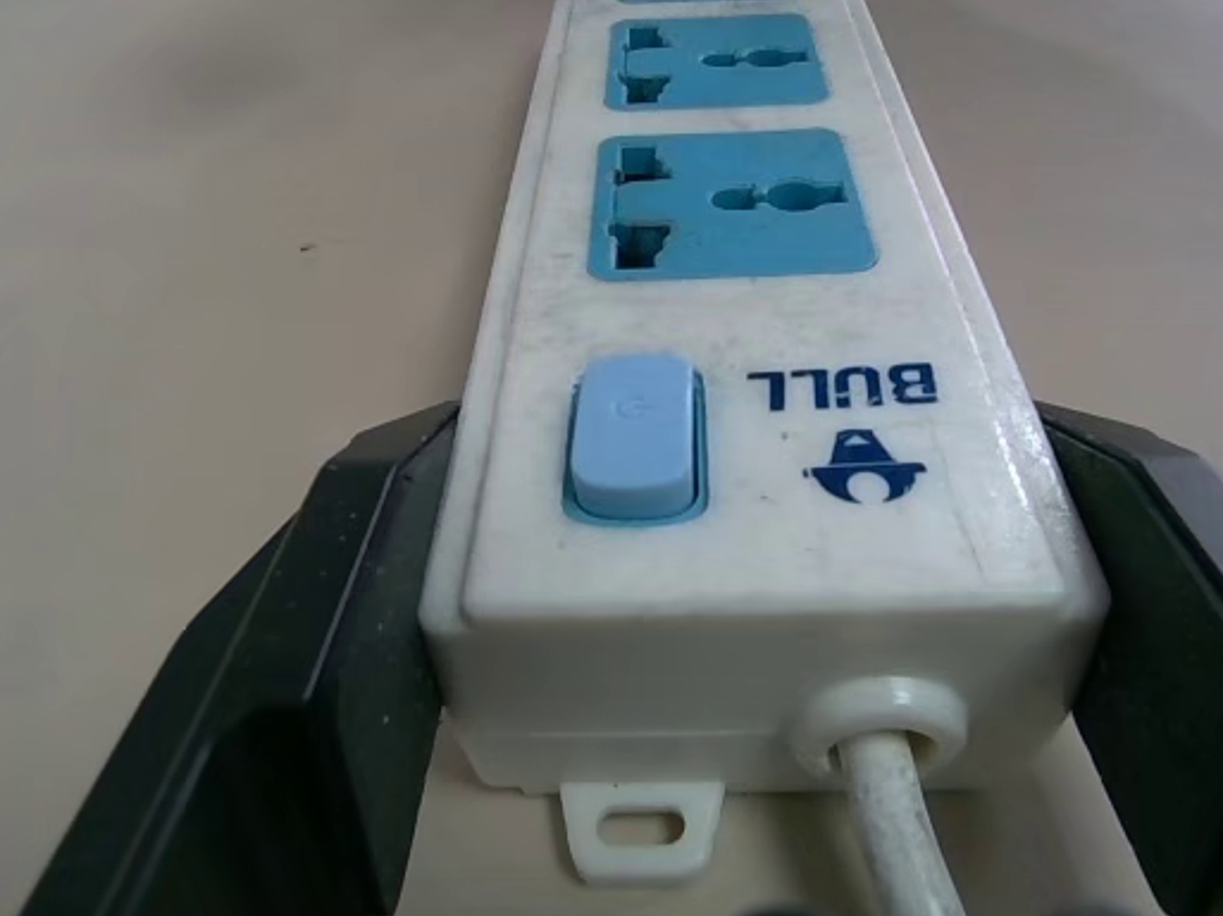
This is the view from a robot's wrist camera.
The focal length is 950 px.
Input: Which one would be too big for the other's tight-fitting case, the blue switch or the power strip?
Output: the power strip
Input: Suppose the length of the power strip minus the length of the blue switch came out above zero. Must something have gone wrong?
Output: no
